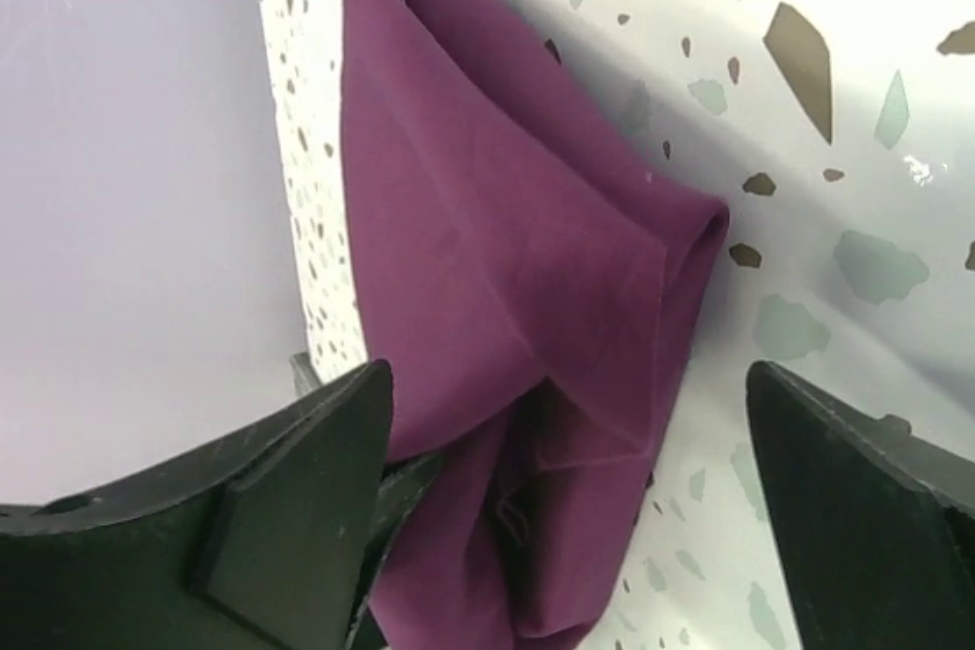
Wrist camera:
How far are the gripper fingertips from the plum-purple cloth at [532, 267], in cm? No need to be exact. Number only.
4
